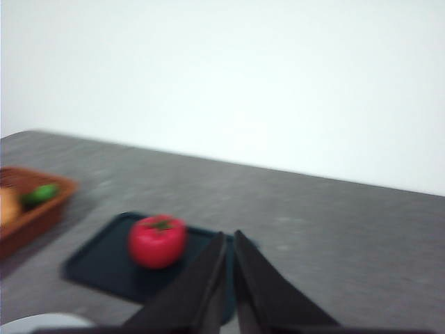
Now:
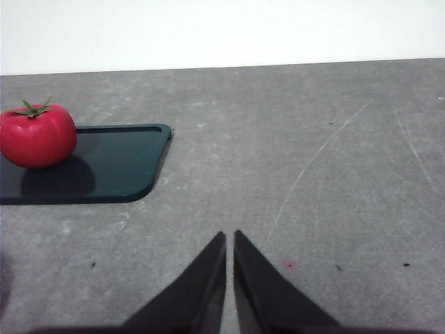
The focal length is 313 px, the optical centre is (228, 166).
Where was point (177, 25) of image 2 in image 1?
[279, 136]
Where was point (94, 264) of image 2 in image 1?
out of view
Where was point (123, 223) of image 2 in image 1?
out of view
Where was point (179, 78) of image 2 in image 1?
[271, 182]
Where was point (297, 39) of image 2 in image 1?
[390, 167]
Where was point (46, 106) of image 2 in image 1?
[170, 221]
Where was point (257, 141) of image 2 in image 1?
[335, 285]
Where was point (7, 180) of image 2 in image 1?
[129, 273]
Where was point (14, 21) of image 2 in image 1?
[150, 110]
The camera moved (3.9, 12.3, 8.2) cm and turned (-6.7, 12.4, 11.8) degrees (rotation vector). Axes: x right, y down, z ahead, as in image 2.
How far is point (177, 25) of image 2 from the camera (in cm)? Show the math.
In image 1: (279, 136)
Lens distortion: small
Corrected for the turn = (279, 136) rotated by (6.7, -12.4, -11.8) degrees = (200, 96)
Disparity in y = 96 − 25 = 71 px
Pixels from centre = 96 − 166 = -70 px
Depth = (focal length × move down − pixels from centre × move ahead) ÷ disparity = (313 × 12.3 − (-70) × 8.2) ÷ 71 = (3849.9 − (-574)) ÷ 71 = 4423.9 ÷ 71 = 62.3 cm
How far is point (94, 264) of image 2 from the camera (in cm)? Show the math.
In image 1: out of view, so can't triangulate
Estimated depth ≈ 25.7 cm
